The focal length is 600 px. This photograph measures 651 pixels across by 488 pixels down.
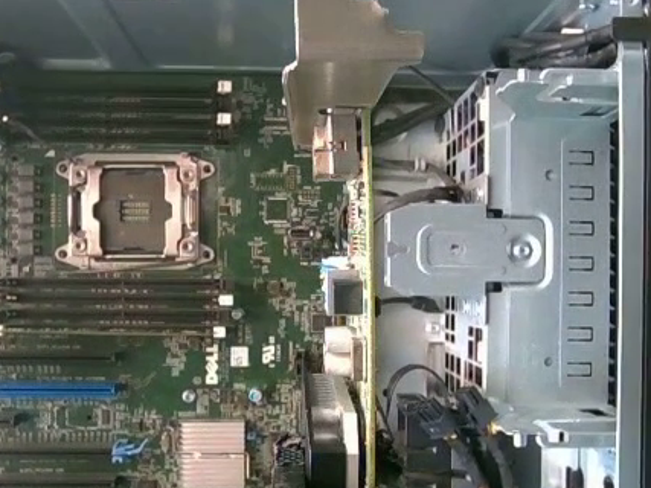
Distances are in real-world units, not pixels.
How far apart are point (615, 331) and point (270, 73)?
26.1cm

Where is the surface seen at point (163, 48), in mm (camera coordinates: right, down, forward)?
(-96, -116, 361)

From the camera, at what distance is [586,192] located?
327mm

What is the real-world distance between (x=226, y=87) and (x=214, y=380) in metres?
0.187

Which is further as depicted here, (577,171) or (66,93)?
(66,93)

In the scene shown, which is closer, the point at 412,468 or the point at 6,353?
the point at 412,468

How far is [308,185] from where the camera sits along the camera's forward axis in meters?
0.399

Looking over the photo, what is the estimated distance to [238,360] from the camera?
1.274 feet

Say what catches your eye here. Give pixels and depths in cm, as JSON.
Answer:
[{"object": "gpu", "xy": [342, 432], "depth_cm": 12.7}]

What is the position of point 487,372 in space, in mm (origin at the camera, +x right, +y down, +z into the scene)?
(87, 69, 320)

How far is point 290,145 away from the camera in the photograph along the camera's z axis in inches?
15.76

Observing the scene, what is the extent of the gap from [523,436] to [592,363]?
8.4 cm

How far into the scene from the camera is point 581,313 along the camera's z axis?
0.322m

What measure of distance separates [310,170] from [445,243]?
119 mm

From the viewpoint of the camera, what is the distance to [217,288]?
1.266 ft

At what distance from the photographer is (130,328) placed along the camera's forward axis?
0.383 meters

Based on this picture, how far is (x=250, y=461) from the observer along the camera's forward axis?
0.383 meters
